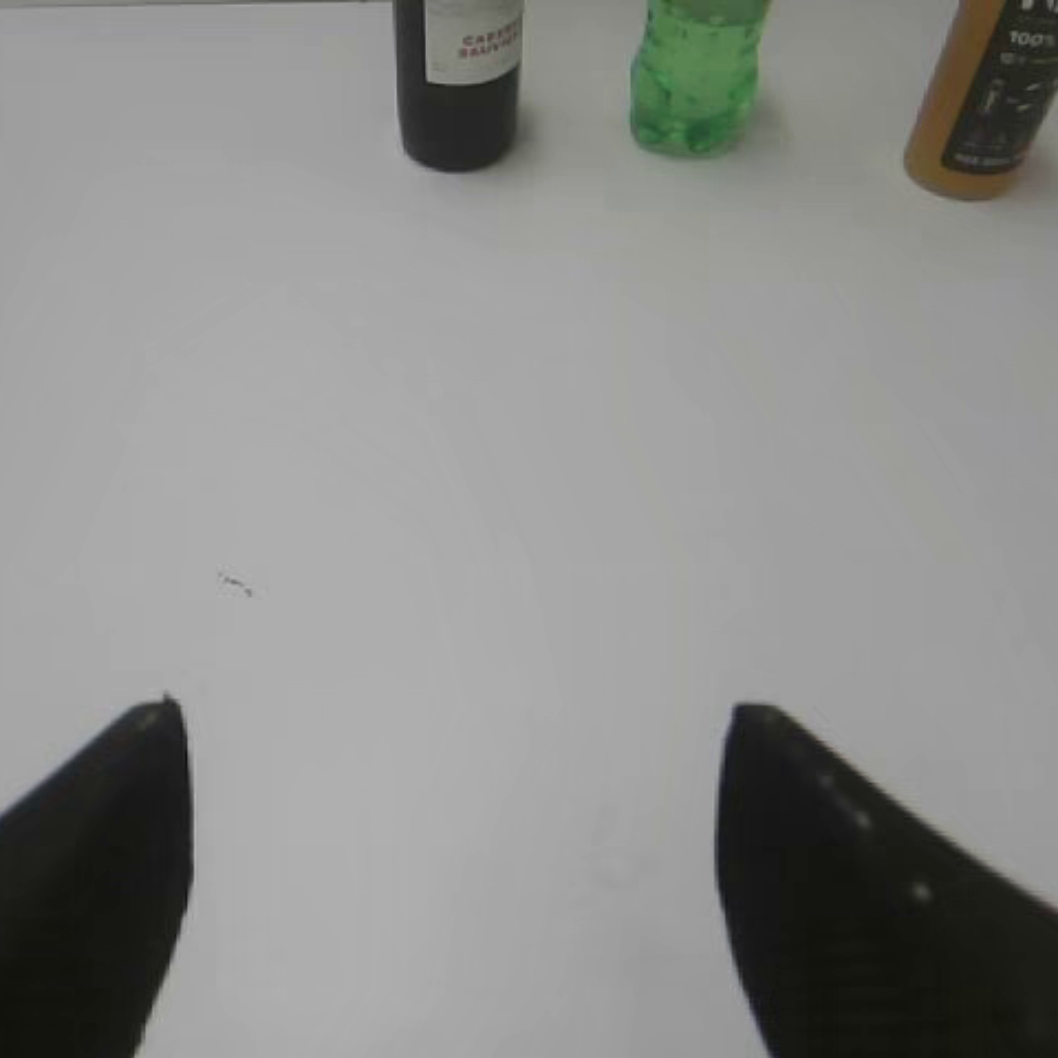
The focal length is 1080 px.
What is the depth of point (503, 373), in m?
0.433
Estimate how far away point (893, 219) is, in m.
0.489
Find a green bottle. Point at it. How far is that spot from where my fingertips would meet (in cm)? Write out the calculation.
Where the fingertips would meet: pixel (453, 790), depth: about 12.0 cm
Green bottle: pixel (695, 67), depth: about 49.1 cm
Ahead = object depth - fingertip depth = 49.1 - 12.0 = 37.1 cm
Right of the fingertips: about 11.6 cm
Down from the fingertips: about -22.7 cm
Straight-line distance = sqrt(ahead^2 + right^2 + down^2) = sqrt(37.1^2 + 11.6^2 + (-22.7)^2) = 45.0 cm
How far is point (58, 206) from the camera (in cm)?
50.0
